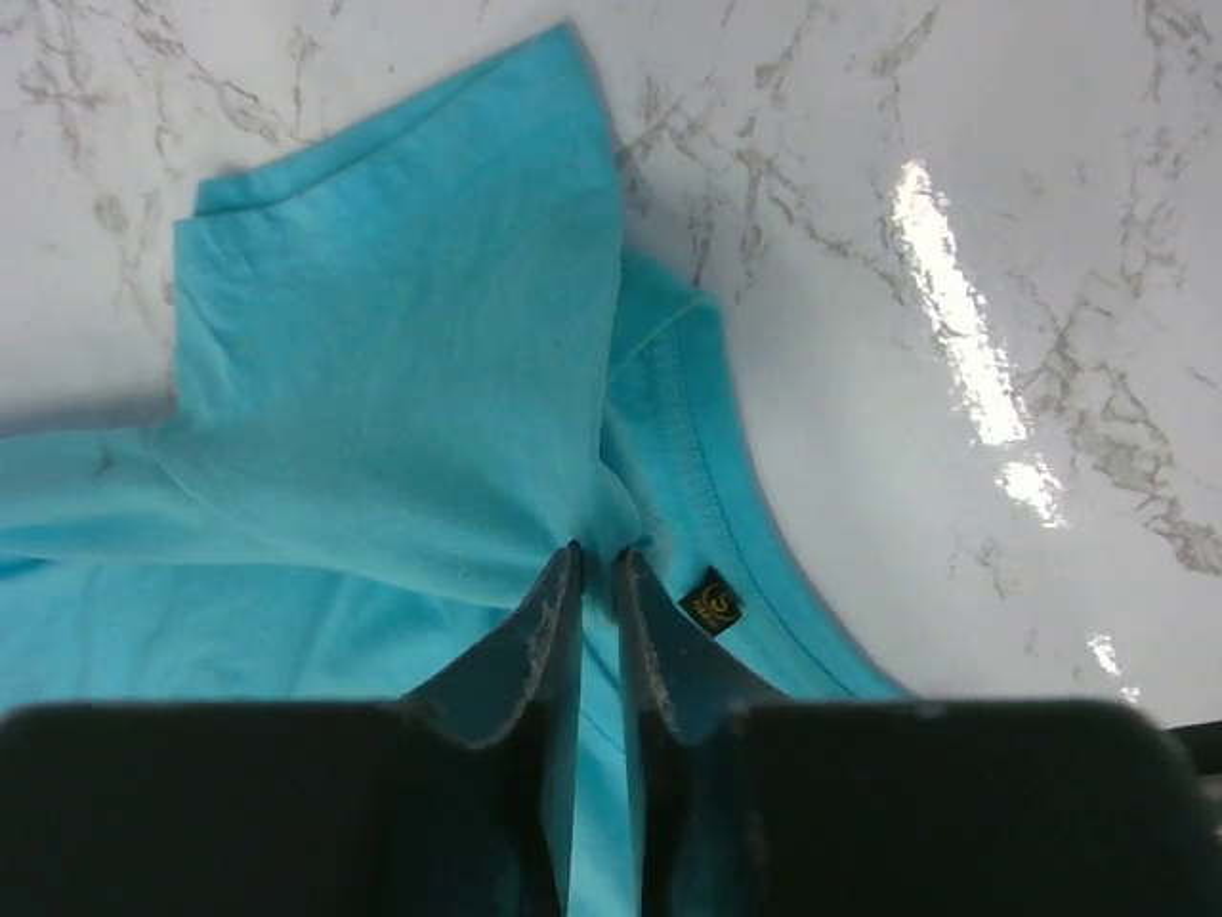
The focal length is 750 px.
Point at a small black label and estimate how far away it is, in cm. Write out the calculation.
Location: (711, 602)
Endpoints: (697, 587), (733, 624)
Apparent size = √((733 − 697)² + (624 − 587)²) = 52 px
True size ≈ 1.6 cm
Distance = focal length × true size ÷ apparent size = 750 × 1.6 ÷ 52 = 23.1 cm
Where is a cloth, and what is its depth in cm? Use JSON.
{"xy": [440, 383], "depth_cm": 21.0}
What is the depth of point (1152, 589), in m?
0.200
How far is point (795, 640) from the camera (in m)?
0.231
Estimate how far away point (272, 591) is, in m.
0.282
